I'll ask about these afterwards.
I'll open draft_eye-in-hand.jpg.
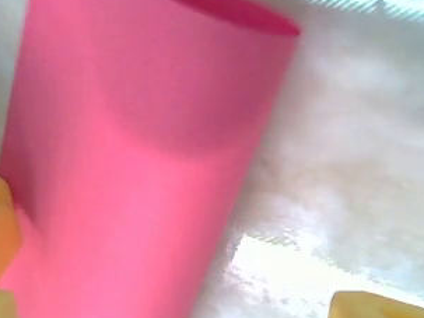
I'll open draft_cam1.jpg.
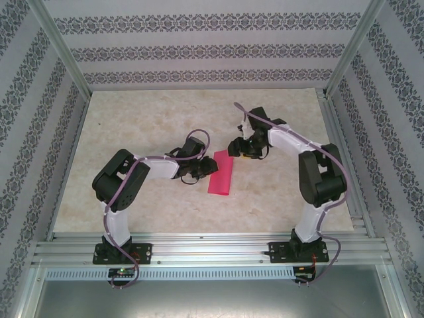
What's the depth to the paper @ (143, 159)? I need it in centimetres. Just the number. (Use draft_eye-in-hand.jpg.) 14.1
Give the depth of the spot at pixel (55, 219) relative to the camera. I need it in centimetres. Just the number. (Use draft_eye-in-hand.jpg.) 17.1
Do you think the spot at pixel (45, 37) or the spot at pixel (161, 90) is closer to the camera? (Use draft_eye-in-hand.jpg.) spot at pixel (161, 90)
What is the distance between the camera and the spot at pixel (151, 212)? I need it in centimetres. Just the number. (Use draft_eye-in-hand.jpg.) 14.5
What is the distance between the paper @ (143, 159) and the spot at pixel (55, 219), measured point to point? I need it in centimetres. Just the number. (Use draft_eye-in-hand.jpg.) 4.7
